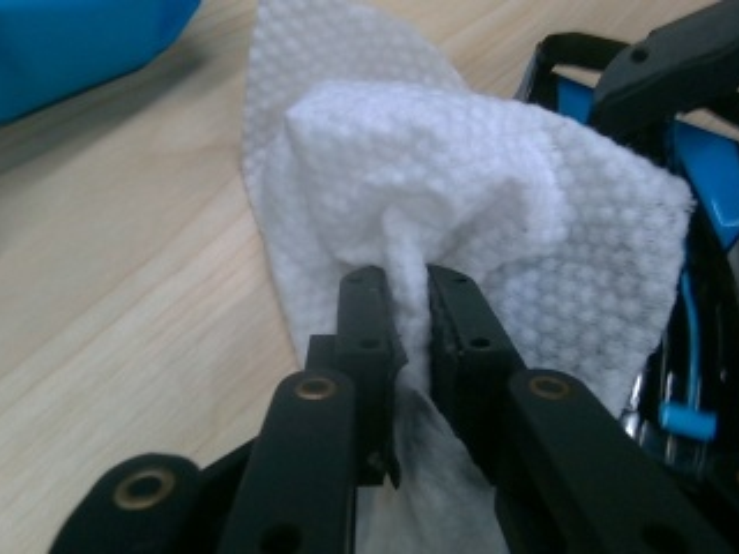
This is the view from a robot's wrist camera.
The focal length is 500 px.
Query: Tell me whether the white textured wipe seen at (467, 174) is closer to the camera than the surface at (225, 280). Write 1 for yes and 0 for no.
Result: 1
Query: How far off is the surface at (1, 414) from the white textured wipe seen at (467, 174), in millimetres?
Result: 96 millimetres
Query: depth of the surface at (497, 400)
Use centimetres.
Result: 6.8 centimetres
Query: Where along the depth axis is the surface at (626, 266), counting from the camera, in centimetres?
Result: 8.0 centimetres
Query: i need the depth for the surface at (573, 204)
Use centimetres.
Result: 8.3 centimetres
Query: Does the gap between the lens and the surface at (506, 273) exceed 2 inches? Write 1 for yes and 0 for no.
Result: 1
